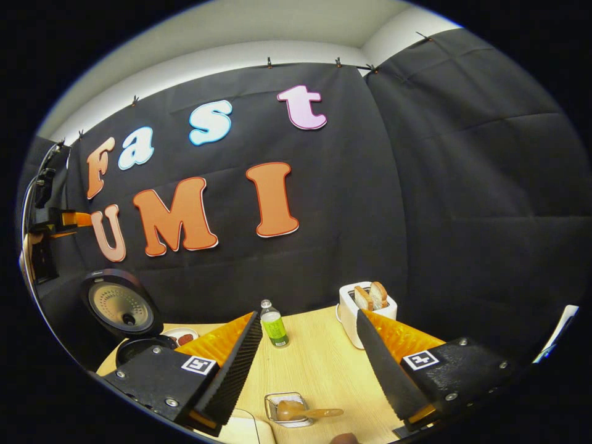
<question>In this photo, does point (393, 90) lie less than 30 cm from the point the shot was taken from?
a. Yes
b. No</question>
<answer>b. No</answer>
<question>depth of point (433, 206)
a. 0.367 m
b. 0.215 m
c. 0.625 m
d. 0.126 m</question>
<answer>c. 0.625 m</answer>
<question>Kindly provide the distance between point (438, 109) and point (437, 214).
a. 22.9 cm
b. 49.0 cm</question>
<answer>b. 49.0 cm</answer>
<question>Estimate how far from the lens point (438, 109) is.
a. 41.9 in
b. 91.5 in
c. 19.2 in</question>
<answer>c. 19.2 in</answer>
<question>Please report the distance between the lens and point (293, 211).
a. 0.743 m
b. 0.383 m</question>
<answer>a. 0.743 m</answer>
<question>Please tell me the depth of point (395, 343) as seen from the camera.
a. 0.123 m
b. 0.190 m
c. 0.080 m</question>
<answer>c. 0.080 m</answer>
